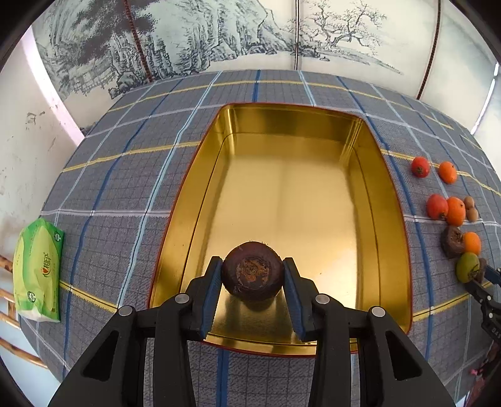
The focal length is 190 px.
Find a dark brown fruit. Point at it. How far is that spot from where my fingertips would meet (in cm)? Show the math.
Where the fingertips would meet: at (251, 261), depth ≈ 13.1 cm
Dark brown fruit: at (253, 269), depth ≈ 10.8 cm
Forward = object depth − fingertip depth = 10.8 − 13.1 = -2.3 cm
Right of the fingertips ≈ 0.1 cm
Down from the fingertips ≈ -0.2 cm
Total distance = √(forward² + right² + down²) = √((-2.3)² + 0.1² + (-0.2)²) = 2.3 cm
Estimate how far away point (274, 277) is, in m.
0.105
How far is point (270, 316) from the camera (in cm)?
13.6
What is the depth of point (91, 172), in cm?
24.4
